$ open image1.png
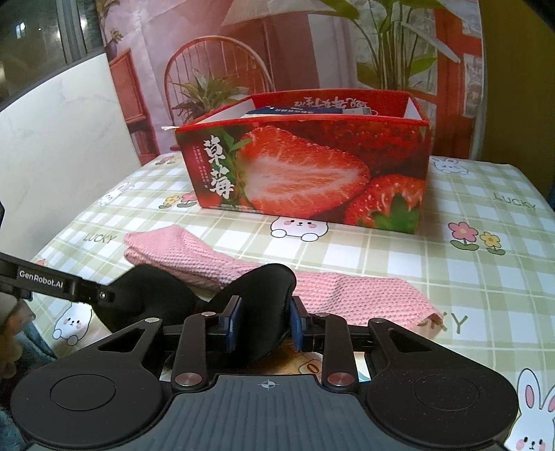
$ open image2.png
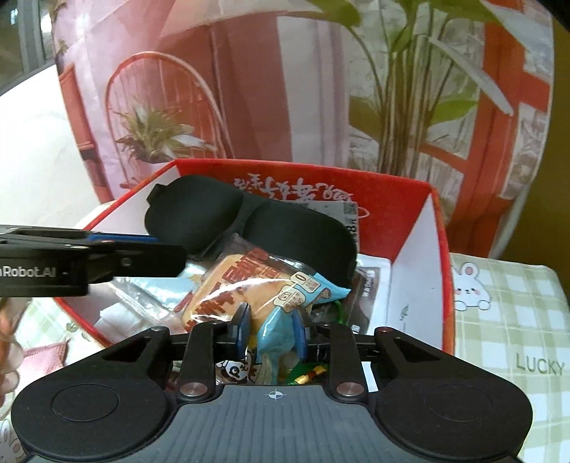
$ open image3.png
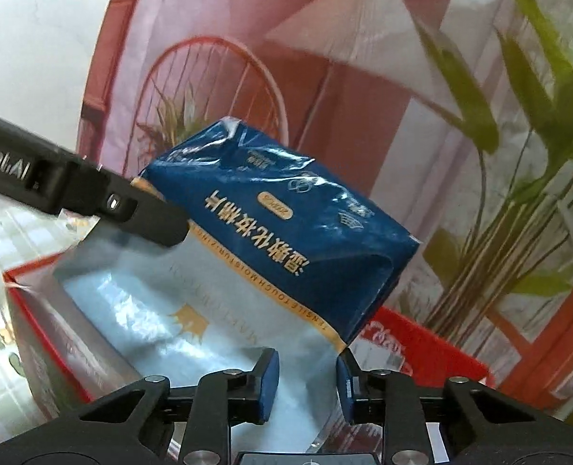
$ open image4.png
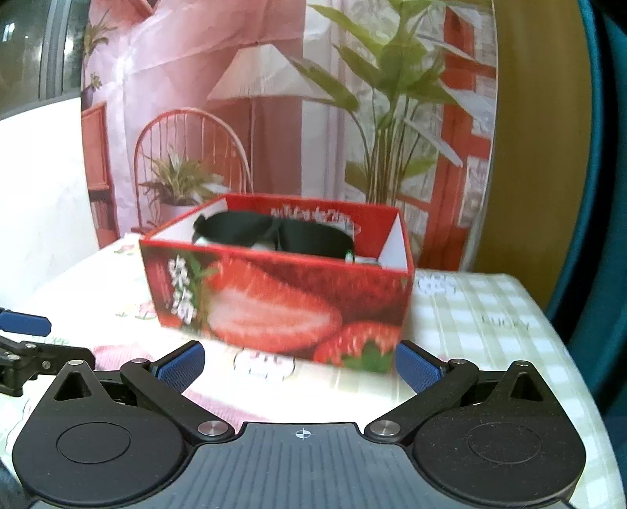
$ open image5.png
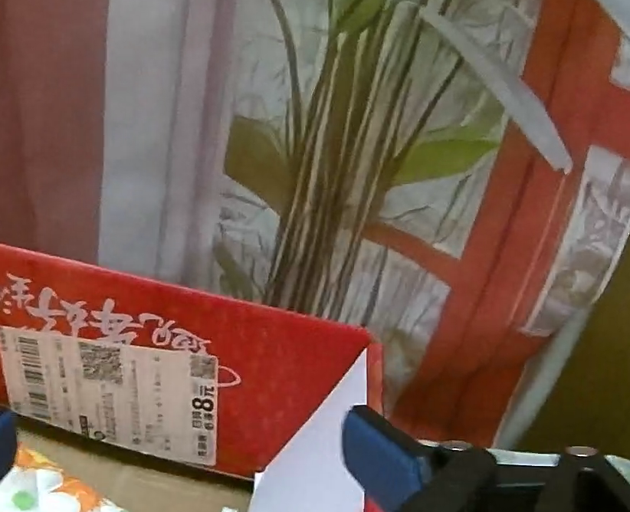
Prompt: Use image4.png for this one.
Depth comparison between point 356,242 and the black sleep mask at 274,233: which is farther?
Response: Point 356,242 is more distant.

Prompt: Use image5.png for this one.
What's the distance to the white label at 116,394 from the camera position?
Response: Maybe 295 mm.

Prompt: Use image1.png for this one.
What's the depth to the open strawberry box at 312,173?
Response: I'd estimate 272 mm.

